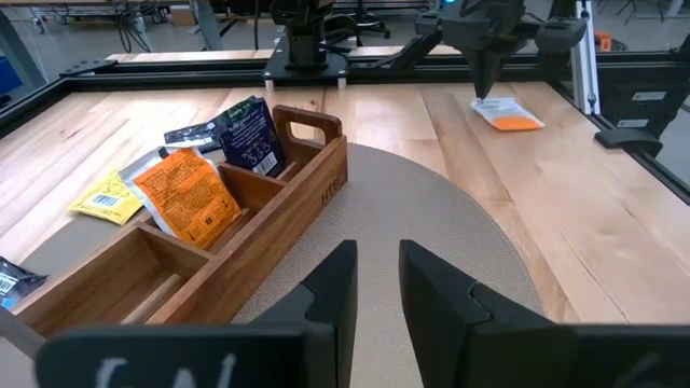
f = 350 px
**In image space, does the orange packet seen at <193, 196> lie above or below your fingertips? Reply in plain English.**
In the 2D image, the orange packet seen at <193, 196> is above the fingertips.

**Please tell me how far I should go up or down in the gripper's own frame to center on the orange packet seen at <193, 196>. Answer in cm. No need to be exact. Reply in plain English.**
For the arm to point straight at the orange packet seen at <193, 196>, its up/down shift in the gripper's own frame is 3 centimetres down.

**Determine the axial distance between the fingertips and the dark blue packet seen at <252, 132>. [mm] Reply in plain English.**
Along where the gripper points, the separation between its tips and the dark blue packet seen at <252, 132> is 200 millimetres.

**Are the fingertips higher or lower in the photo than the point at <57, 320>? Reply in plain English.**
The fingertips are higher in the photo.

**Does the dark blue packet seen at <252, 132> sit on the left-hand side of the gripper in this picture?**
yes

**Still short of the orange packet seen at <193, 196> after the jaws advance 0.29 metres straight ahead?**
no

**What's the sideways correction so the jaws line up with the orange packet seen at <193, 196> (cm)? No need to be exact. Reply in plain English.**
The lateral offset of the orange packet seen at <193, 196> from the gripper fingertips is 12 centimetres left.

